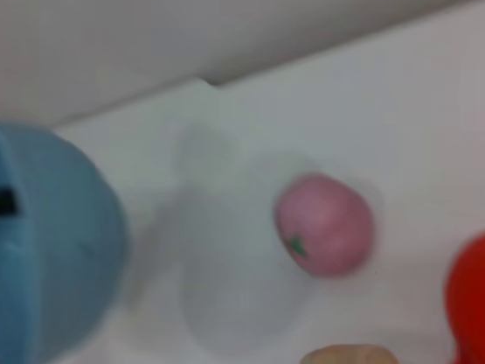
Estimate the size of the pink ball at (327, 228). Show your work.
Physical span: about 6.1 cm
Edge pixels: (288, 189), (361, 262)
Apparent span = sqrt((361 - 288)^2 + (262 - 189)^2) = 103 px
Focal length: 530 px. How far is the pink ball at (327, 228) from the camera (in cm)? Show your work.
Distance = focal length * physical span / apparent span = 530 * 6.1 / 103 = 31.4 cm
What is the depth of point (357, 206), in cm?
31.6
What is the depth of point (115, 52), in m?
0.582
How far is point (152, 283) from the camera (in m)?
0.478
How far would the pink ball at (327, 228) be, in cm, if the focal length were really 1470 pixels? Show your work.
Distance = focal length * physical span / apparent span = 1470 * 6.1 / 103 = 87.1 cm
